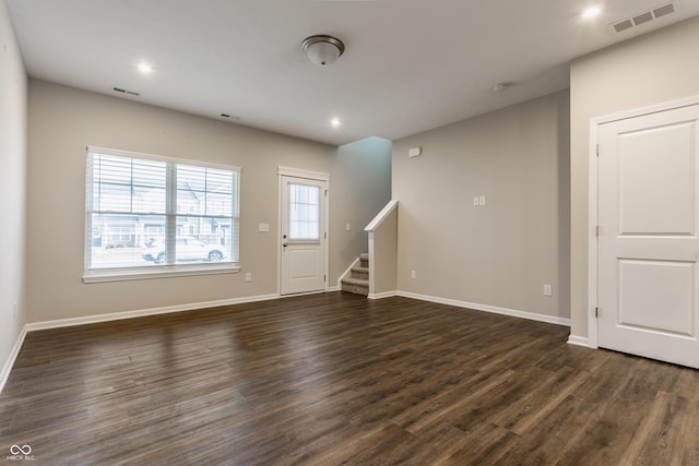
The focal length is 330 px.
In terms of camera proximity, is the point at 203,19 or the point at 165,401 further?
the point at 203,19

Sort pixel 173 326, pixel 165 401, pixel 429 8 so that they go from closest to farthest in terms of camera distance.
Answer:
pixel 165 401
pixel 429 8
pixel 173 326

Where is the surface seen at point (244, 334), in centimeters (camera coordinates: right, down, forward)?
(-109, 105, 346)

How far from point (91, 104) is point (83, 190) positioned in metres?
1.02

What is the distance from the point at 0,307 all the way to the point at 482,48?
4210mm

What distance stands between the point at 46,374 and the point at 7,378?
21cm

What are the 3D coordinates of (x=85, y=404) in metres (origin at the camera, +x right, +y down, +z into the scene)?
(-1.60, 1.04, 2.03)

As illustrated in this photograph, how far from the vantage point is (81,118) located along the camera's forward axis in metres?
3.86

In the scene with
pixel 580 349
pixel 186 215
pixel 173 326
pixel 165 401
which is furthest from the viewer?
pixel 186 215

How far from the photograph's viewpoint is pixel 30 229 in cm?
354

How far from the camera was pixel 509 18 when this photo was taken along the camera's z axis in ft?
8.48

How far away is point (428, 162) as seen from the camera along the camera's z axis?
535 cm

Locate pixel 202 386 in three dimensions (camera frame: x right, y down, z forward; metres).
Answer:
(-1.00, 1.05, 2.27)

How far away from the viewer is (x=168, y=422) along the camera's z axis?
71.8 inches

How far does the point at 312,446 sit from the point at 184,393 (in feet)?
3.46

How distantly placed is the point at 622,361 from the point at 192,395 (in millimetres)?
3266

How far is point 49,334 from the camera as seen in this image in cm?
343

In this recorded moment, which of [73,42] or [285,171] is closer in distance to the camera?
[73,42]

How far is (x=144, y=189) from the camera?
4.29 metres

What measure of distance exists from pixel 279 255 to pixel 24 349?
124 inches

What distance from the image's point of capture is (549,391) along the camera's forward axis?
2201 mm

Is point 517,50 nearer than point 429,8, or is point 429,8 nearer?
point 429,8

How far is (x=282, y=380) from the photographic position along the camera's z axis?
2.37 m
